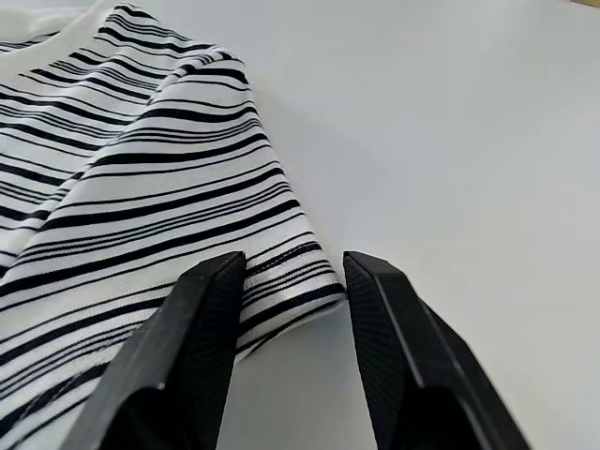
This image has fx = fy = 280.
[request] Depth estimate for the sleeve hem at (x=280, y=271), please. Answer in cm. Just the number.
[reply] 10
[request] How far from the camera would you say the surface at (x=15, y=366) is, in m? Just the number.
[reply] 0.07
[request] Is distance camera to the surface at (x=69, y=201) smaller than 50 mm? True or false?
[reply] False
